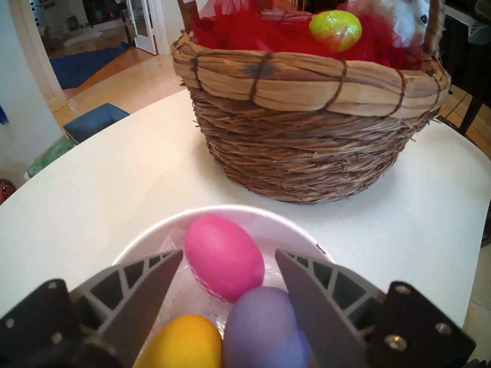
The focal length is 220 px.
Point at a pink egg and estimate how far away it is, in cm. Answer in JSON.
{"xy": [224, 256], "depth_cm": 11.4}
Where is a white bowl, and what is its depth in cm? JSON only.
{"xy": [252, 215], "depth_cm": 13.7}
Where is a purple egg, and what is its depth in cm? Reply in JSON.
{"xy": [265, 343], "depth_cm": 8.6}
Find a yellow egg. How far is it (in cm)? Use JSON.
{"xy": [177, 366], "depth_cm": 8.6}
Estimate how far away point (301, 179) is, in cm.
16.7
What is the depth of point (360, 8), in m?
0.18
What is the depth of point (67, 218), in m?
0.20
